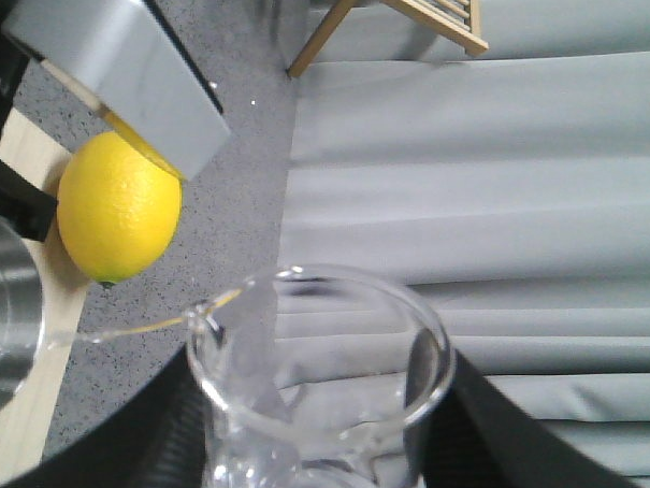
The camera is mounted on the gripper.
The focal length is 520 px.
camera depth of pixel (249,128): 0.608 metres
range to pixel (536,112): 0.666 metres
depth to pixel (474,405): 0.086 metres
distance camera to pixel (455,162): 0.707 metres
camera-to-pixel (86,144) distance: 0.288 metres
